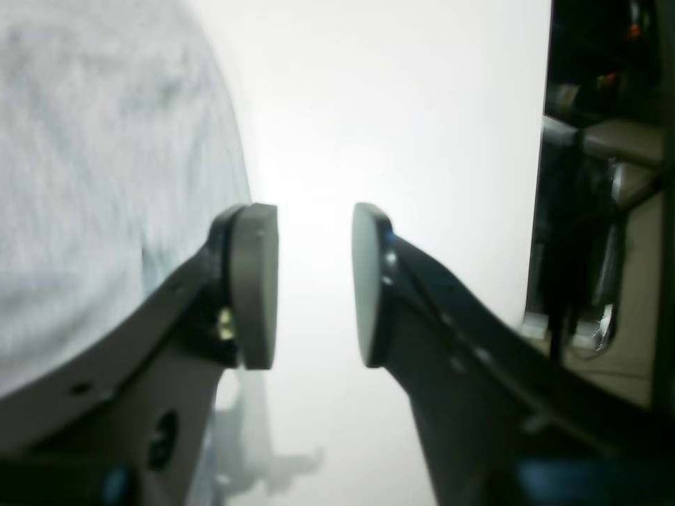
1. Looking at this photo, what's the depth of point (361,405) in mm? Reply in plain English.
Roughly 282 mm.
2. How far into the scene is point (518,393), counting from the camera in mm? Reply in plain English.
About 55 mm from the camera.
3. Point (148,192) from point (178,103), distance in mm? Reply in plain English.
59 mm or so.
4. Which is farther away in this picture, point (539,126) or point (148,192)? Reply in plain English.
That would be point (539,126).
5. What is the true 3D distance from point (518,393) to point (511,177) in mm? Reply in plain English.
That's roughly 331 mm.
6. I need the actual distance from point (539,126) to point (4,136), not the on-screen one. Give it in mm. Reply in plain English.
Around 408 mm, point to point.
